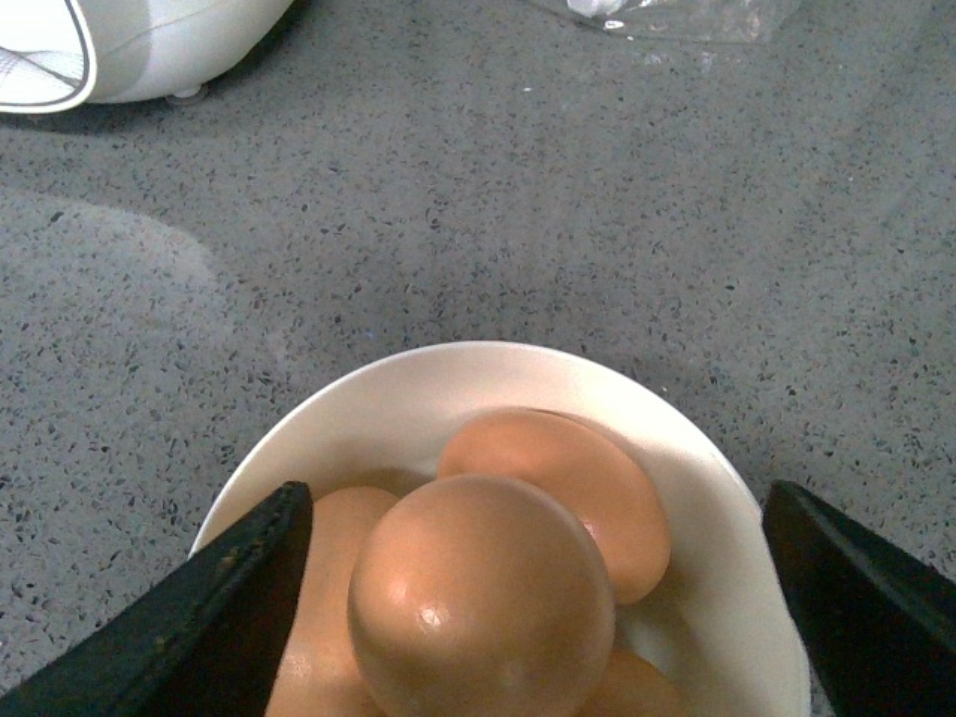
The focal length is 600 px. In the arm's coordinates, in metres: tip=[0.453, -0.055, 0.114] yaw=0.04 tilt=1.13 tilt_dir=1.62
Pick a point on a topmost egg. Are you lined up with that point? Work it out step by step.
Topmost egg: at (483, 598)
Where the gripper would land, going straight down: (525, 499)
Error right in the image ≈ -0.007 m
Error up in the image ≈ -0.019 m
Image right, in the arm's axes = (cos(yaw), sin(yaw)) = (cos(0.04), sin(0.04)) = (0.999, 0.040)
Image up, in the arm's axes = (-sin(yaw), cos(yaw)) = (-0.040, 0.999)
Move = error right × image right + error up × image up = -0.007 × (0.999, 0.040) + (-0.019) × (-0.040, 0.999) = (-0.006, -0.019) m
Goal = tip + move = (0.453, -0.055) + (-0.006, -0.019) = (0.447, -0.074) m
Length of the move = √((-0.006)² + (-0.019)²) = 0.01992 m
Lined up (within 0.02 m)? 0.01992 < 0.02, so yes
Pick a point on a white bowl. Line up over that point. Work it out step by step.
White bowl: at (702, 493)
Where the gripper would land, going straight down: (525, 499)
Error right in the image ≈ 0.038 m
Error up in the image ≈ 0.011 m
Image right, in the arm's axes = (cos(yaw), sin(yaw)) = (cos(0.04), sin(0.04)) = (0.999, 0.040)
Image up, in the arm's axes = (-sin(yaw), cos(yaw)) = (-0.040, 0.999)
Move = error right × image right + error up × image up = 0.038 × (0.999, 0.040) + 0.011 × (-0.040, 0.999) = (0.038, 0.013) m
Goal = tip + move = (0.453, -0.055) + (0.038, 0.013) = (0.491, -0.042) m
Length of the move = √(0.038² + 0.013²) = 0.040 m
Lined up before the move (within 0.02 m)? 0.040 ≥ 0.02, so no
